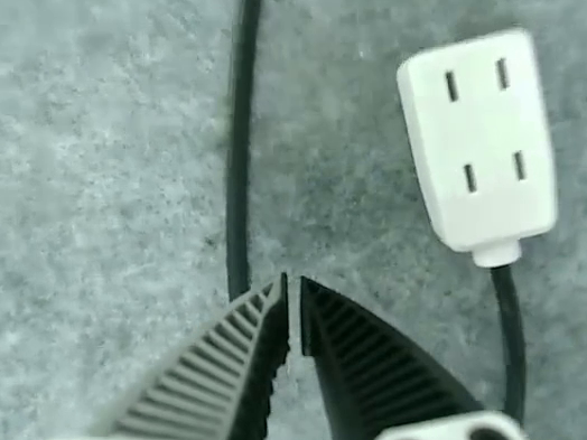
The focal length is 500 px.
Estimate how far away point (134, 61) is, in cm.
13.5
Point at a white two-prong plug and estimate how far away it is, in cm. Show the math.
Position in the image: (471, 94)
Edges: (460, 43), (508, 264)
Apparent span = √((508 − 460)² + (264 − 43)²) = 226 px
Actual span ≈ 5.7 cm
Depth = focal length × actual span ÷ apparent span = 500 × 5.7 ÷ 226 = 12.6 cm
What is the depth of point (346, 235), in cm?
14.1
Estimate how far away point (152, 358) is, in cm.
14.5
